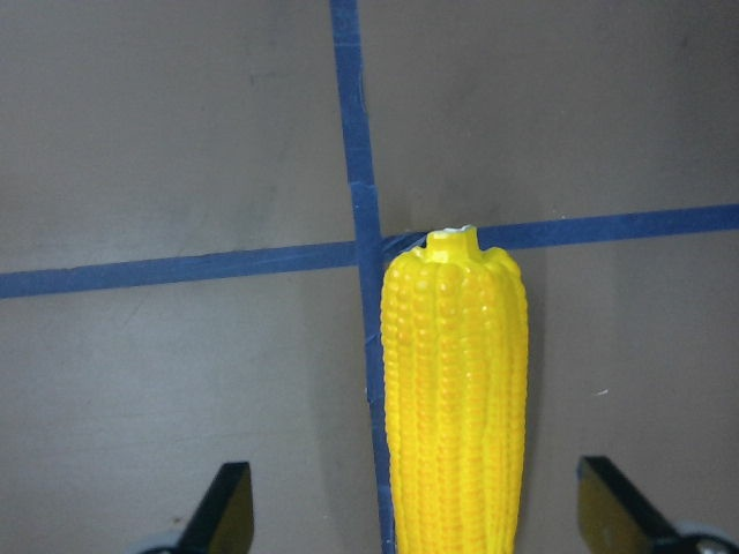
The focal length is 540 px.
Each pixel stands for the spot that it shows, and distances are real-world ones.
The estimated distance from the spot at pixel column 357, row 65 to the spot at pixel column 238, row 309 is 10.4 cm.
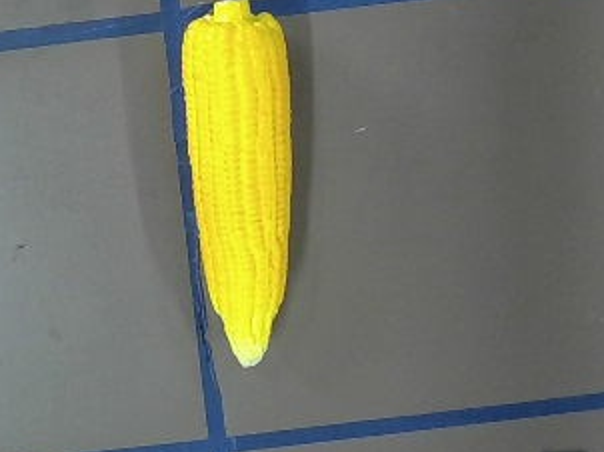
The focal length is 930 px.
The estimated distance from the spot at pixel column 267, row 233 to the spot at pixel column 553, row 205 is 15.9 cm.
